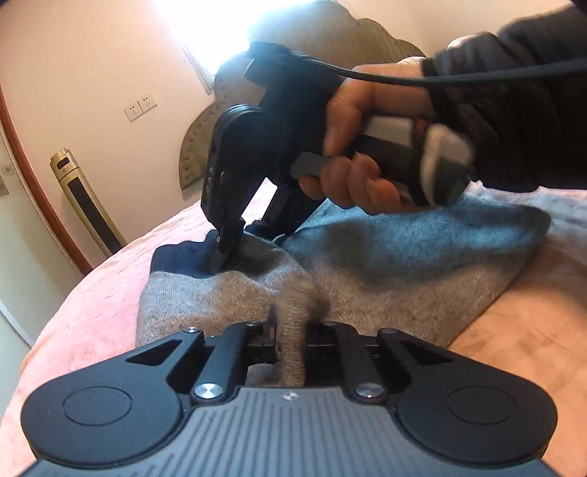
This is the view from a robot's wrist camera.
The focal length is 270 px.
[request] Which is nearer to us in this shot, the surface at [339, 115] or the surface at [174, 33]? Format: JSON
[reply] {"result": "surface at [339, 115]"}
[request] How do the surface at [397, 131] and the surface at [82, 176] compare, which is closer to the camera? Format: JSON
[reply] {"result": "surface at [397, 131]"}
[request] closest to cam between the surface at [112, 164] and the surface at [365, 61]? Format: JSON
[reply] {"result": "surface at [112, 164]"}
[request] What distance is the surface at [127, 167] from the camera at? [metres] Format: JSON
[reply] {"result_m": 1.212}
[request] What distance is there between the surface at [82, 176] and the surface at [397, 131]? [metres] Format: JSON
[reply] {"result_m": 1.365}
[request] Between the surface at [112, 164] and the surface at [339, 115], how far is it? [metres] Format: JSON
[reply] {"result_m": 1.457}
